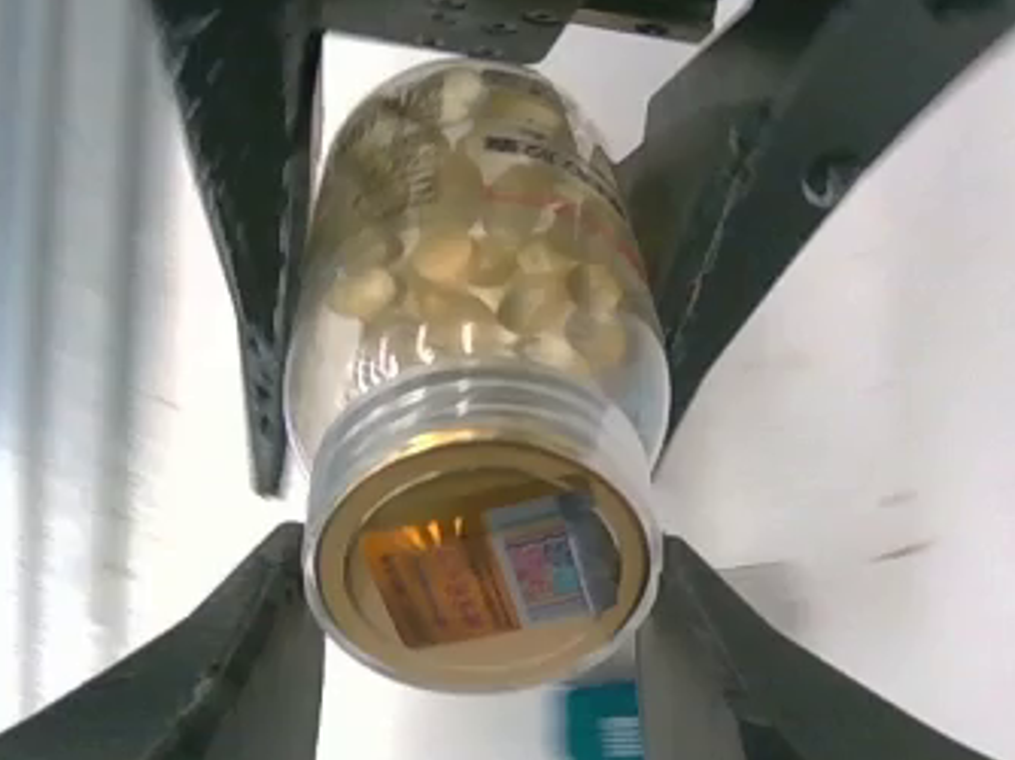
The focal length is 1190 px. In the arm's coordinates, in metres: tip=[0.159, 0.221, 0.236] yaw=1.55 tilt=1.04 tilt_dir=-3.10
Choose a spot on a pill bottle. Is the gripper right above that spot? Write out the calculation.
Pill bottle: at (475, 408)
Going straight down, the gripper lands at: (485, 558)
Gap right in the image ≈ 0.003 m
Gap up in the image ≈ 0.015 m
Image right, in the arm's axes = (cos(yaw), sin(yaw)) = (cos(1.55), sin(1.55)) = (0.021, 1.000)
Image up, in the arm's axes = (-sin(yaw), cos(yaw)) = (-1.000, 0.021)
Move = gap right · image right + gap up · image up = 0.003 · (0.021, 1.000) + 0.015 · (-1.000, 0.021) = (-0.015, 0.003) m
Target = tip + move = (0.159, 0.221) + (-0.015, 0.003) = (0.144, 0.224) m
Distance to move = √((-0.015)² + 0.003²) = 0.015 m
Lined up (within 0.02 m)? 0.015 < 0.02, so yes
